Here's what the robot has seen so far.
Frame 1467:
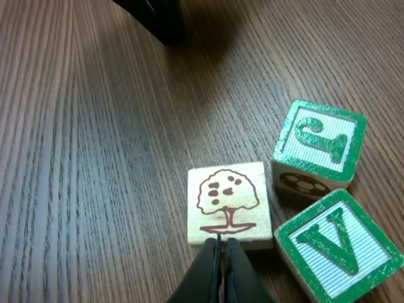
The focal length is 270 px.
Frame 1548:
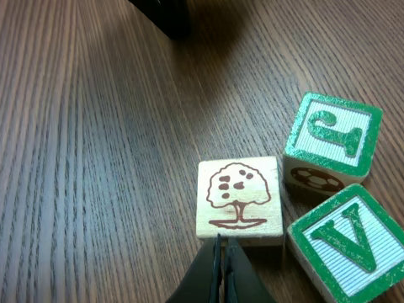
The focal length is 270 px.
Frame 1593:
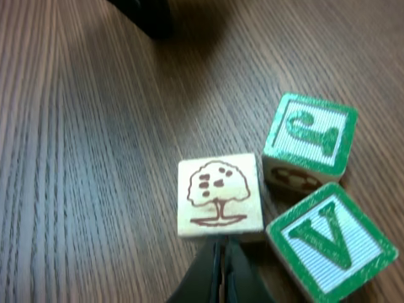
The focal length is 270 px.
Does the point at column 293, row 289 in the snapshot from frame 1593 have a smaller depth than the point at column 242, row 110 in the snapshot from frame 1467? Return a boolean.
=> True
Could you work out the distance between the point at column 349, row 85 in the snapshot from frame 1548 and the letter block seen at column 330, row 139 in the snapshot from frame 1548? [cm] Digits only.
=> 5.7
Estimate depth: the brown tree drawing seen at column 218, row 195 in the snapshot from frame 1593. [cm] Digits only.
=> 9.7
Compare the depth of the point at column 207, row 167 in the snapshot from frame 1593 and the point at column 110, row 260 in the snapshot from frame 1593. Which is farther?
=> point at column 110, row 260 in the snapshot from frame 1593
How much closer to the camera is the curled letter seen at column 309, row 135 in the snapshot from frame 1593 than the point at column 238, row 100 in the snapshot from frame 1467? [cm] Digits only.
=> 5.4
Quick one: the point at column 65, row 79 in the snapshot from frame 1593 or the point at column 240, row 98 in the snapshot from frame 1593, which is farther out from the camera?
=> point at column 65, row 79 in the snapshot from frame 1593
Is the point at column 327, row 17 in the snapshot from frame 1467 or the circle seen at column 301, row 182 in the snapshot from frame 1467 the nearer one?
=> circle seen at column 301, row 182 in the snapshot from frame 1467
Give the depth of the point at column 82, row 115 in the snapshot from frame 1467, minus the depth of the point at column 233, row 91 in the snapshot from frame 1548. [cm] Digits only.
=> 2.5
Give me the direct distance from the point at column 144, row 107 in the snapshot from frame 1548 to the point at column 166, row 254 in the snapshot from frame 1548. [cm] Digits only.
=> 8.4
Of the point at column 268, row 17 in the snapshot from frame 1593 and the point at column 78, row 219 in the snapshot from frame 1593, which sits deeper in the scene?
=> point at column 268, row 17 in the snapshot from frame 1593
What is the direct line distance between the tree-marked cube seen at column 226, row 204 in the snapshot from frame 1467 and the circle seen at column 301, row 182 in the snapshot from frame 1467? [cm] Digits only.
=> 3.4
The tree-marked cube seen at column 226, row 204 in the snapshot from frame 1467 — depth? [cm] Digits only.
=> 9.8
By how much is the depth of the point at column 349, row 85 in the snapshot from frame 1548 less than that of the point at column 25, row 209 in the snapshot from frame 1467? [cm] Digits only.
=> 2.3
